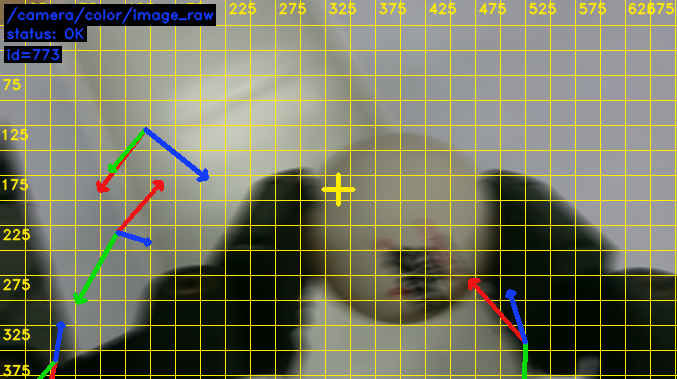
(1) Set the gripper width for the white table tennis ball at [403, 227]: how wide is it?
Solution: 3.8 cm
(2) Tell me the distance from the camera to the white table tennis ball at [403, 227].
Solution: 8.5 cm
